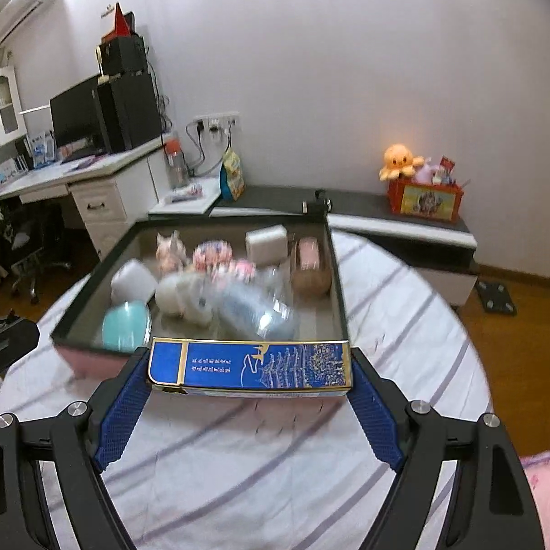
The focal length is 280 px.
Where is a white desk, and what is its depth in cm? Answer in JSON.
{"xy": [102, 185], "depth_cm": 101.6}
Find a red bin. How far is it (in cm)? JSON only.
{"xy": [424, 199], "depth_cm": 97.6}
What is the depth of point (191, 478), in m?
0.174
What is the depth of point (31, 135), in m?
1.570
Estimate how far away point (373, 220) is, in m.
1.032
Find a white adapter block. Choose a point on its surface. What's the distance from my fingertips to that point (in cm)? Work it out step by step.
Where the fingertips would meet: at (248, 356), depth ≈ 12.9 cm
White adapter block: at (266, 241), depth ≈ 34.8 cm
Forward = object depth - fingertip depth = 34.8 - 12.9 = 21.9 cm
Right of the fingertips ≈ 2.5 cm
Down from the fingertips ≈ -8.3 cm
Distance = √(forward² + right² + down²) = √(21.9² + 2.5² + (-8.3)²) = 23.6 cm
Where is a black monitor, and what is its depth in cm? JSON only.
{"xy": [75, 120], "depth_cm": 122.0}
